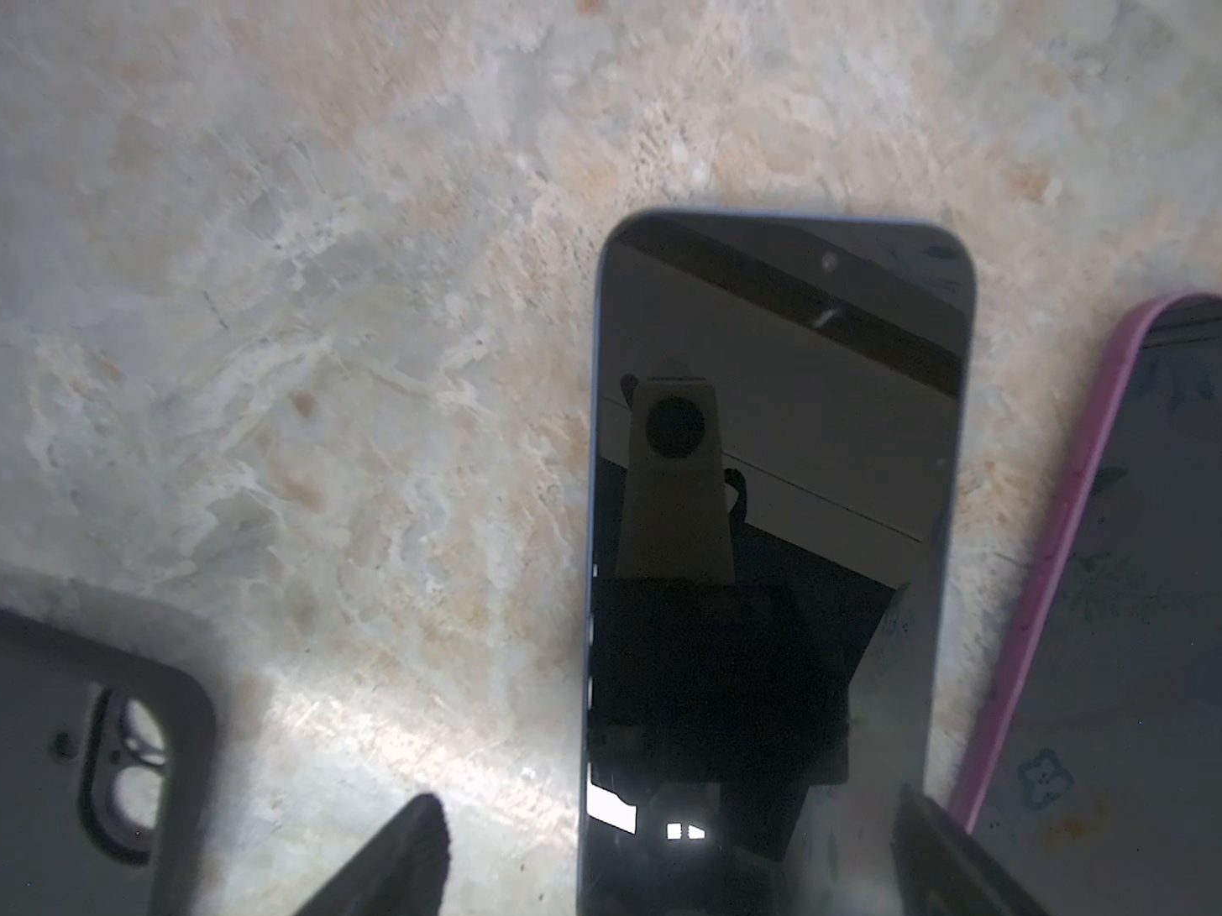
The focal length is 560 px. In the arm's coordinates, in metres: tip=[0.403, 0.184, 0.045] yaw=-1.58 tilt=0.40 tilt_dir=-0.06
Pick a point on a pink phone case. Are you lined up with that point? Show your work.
Pink phone case: at (1130, 330)
Where the gripper would land: (663, 756)
Error right in the picture ≈ 0.090 m
Error up in the picture ≈ 0.081 m
Picture right, in the arm's axes = (cos(yaw), sin(yaw)) = (cos(-1.58), sin(-1.58)) = (-0.009, -1.000)
Picture up, in the arm's axes = (-sin(yaw), cos(yaw)) = (1.000, -0.009)
Move = error right × picture right + error up × picture up = 0.090 × (-0.009, -1.000) + 0.081 × (1.000, -0.009) = (0.080, -0.091) m
New position = tip + move = (0.403, 0.184) + (0.080, -0.091) = (0.483, 0.093) m
Distance to move = √(0.080² + (-0.091)²) = 0.121 m
Lined up (within 0.02 m)? 0.121 ≥ 0.02, so no
